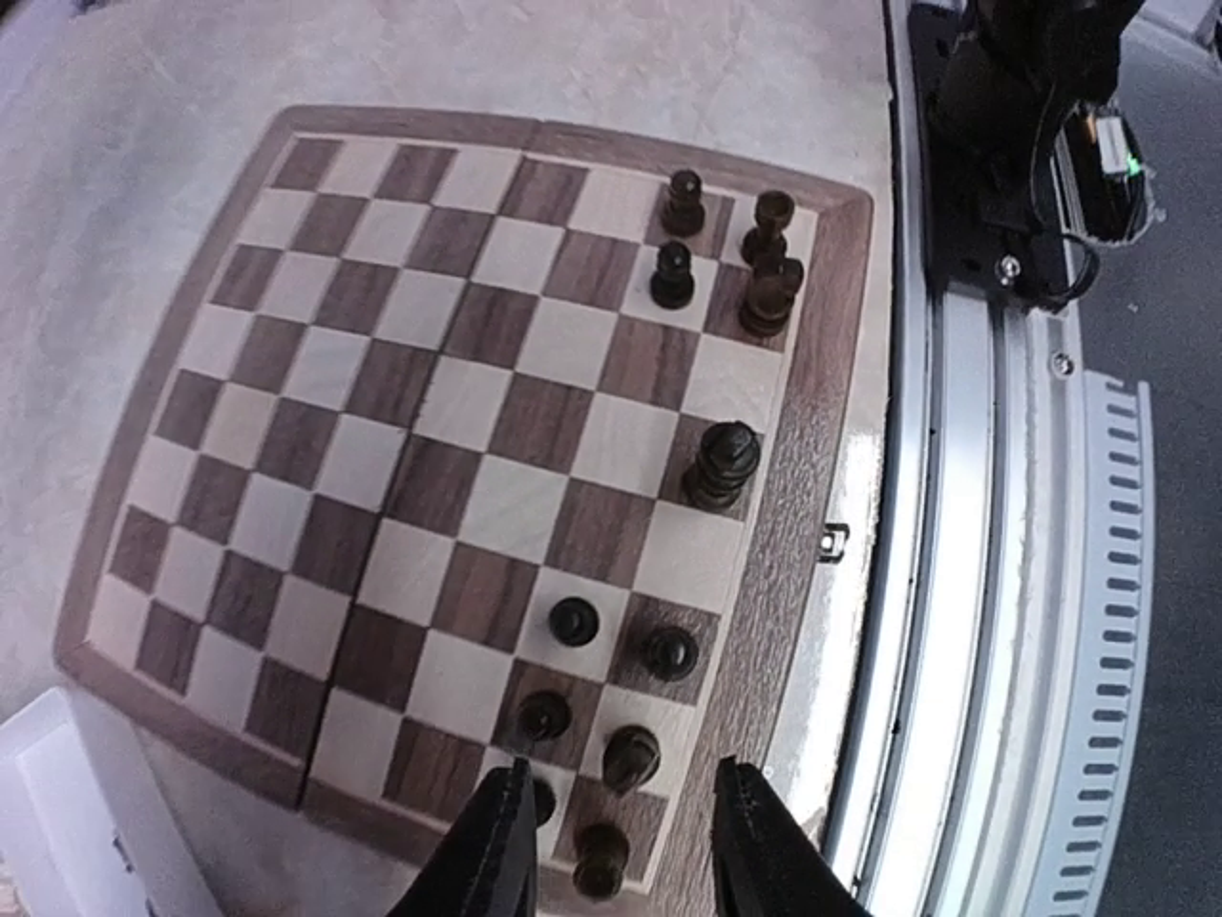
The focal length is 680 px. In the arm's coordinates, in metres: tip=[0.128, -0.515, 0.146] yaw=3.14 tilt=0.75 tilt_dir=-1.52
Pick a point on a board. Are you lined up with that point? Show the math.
Board: pixel (417, 415)
Spot straight below the gripper: (638, 727)
Offset right in the image ≈ -0.074 m
Offset up in the image ≈ 0.104 m
Image right, in the arm's axes = (cos(yaw), sin(yaw)) = (cos(3.14), sin(3.14)) = (-1.000, 0.002)
Image up, in the arm's axes = (-sin(yaw), cos(yaw)) = (-0.002, -1.000)
Move = offset right × image right + offset up × image up = -0.074 × (-1.000, 0.002) + 0.104 × (-0.002, -1.000) = (0.074, -0.104) m
Goal = tip + move = (0.128, -0.515) + (0.074, -0.104) = (0.202, -0.619) m
Length of the move = √(0.074² + (-0.104)²) = 0.128 m
Lined up (within 0.02 m)? 0.128 ≥ 0.02, so no
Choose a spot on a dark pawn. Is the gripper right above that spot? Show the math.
Dark pawn: pixel (673, 285)
Spot straight below the gripper: (638, 727)
Offset right in the image ≈ 0.017 m
Offset up in the image ≈ 0.143 m
Image right, in the arm's axes = (cos(yaw), sin(yaw)) = (cos(3.14), sin(3.14)) = (-1.000, 0.002)
Image up, in the arm's axes = (-sin(yaw), cos(yaw)) = (-0.002, -1.000)
Move = offset right × image right + offset up × image up = 0.017 × (-1.000, 0.002) + 0.143 × (-0.002, -1.000) = (-0.017, -0.143) m
Goal = tip + move = (0.128, -0.515) + (-0.017, -0.143) = (0.111, -0.658) m
Length of the move = √((-0.017)² + (-0.143)²) = 0.144 m
Lined up (within 0.02 m)? 0.144 ≥ 0.02, so no
